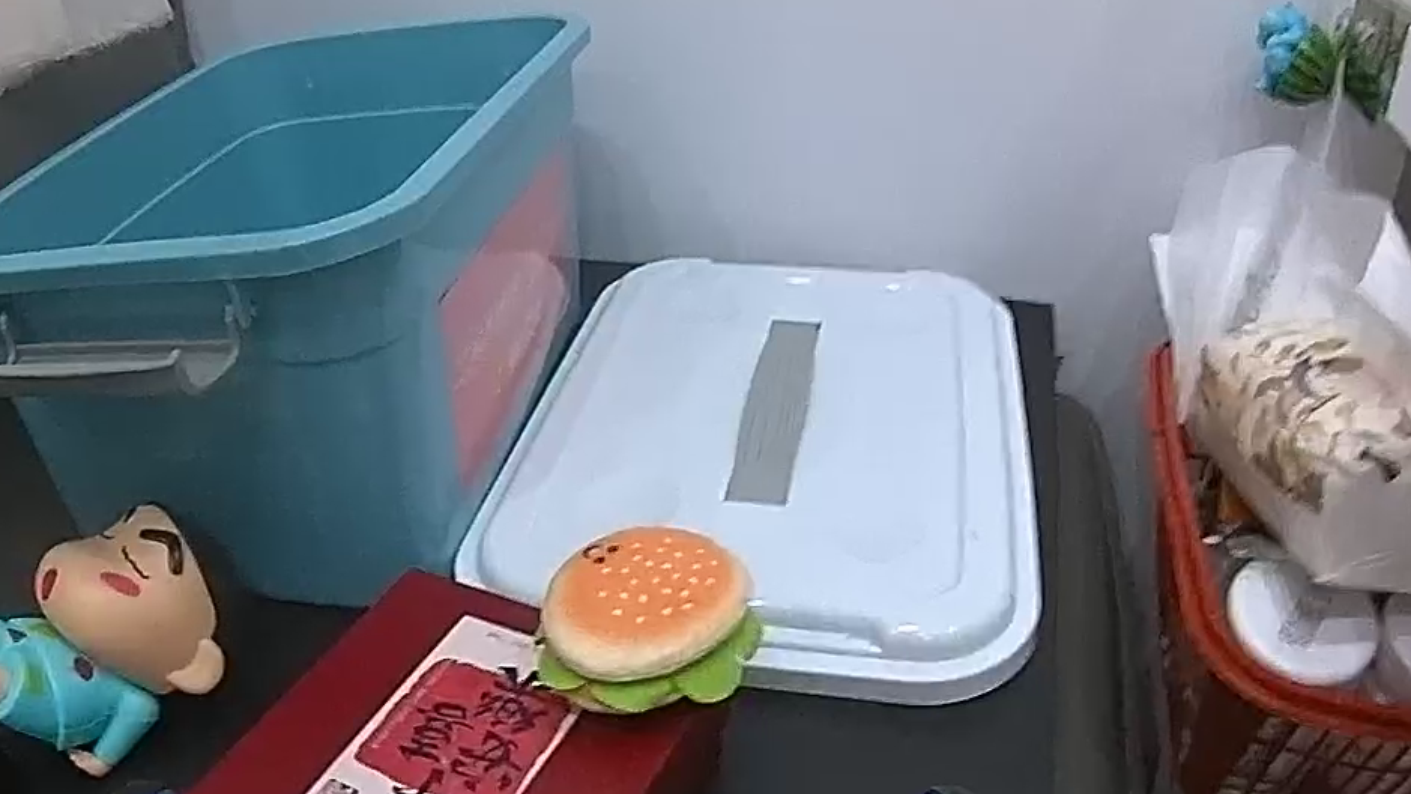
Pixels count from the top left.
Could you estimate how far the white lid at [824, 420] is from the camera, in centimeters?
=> Approximately 43.0 cm
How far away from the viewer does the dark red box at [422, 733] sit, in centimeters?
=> Approximately 29.4 cm
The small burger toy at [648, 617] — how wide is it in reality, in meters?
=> Approximately 0.056 m
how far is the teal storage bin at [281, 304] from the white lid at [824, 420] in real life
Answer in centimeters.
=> Approximately 22.1 cm
